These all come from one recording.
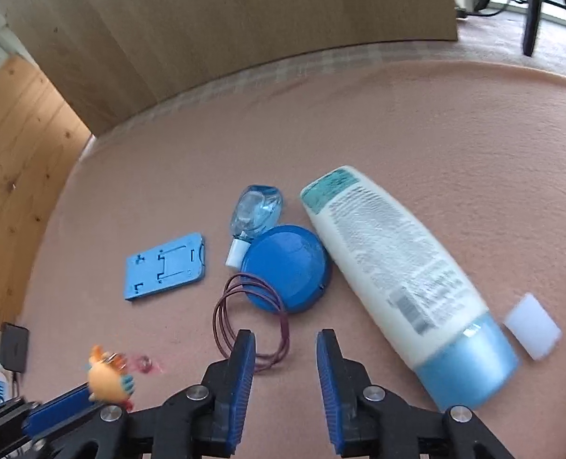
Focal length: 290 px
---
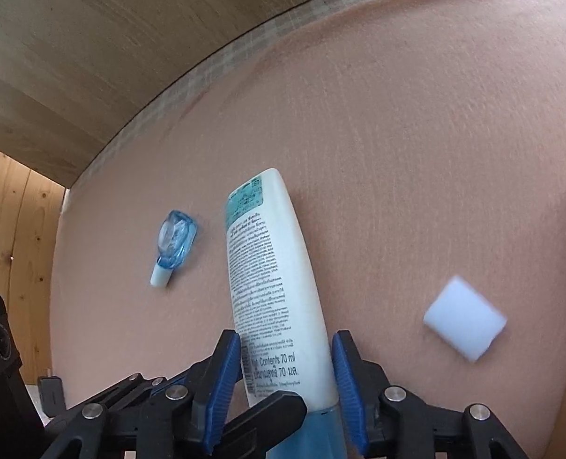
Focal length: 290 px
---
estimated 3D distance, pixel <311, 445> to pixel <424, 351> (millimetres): 59
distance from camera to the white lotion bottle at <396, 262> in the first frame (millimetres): 124
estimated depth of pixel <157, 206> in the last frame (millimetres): 219
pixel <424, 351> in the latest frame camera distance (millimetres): 83
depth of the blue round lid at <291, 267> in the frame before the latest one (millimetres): 160
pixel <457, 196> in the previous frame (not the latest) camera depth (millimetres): 153
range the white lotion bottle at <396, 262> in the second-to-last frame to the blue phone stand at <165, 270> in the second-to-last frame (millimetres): 165
